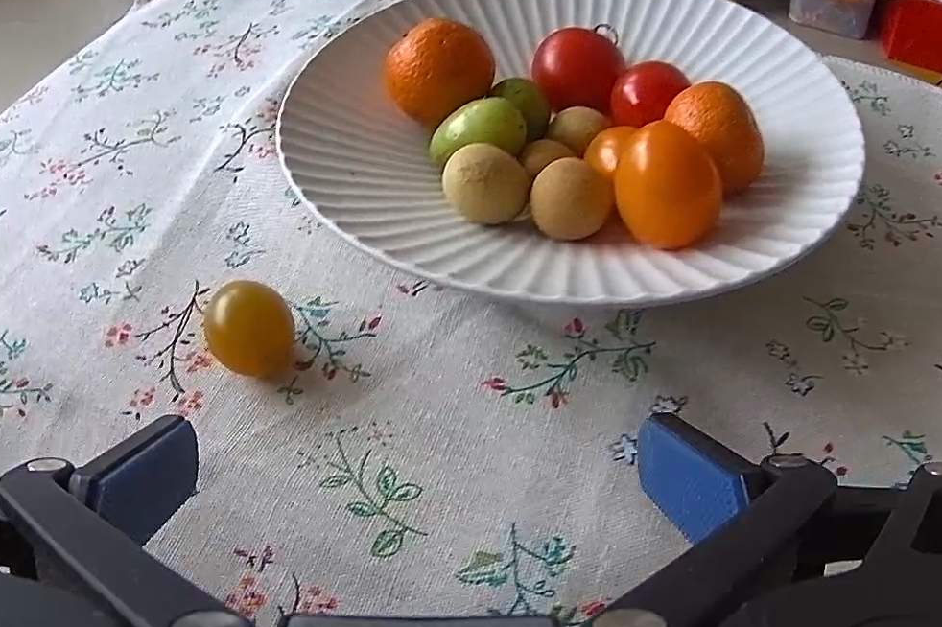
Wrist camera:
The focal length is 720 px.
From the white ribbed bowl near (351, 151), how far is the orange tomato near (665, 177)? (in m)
0.112 metres
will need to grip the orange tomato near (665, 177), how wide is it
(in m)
0.034 metres
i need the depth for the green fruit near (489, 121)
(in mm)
235 millimetres
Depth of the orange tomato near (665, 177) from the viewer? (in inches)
7.5 inches
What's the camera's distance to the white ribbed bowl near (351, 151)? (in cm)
25.2 centimetres
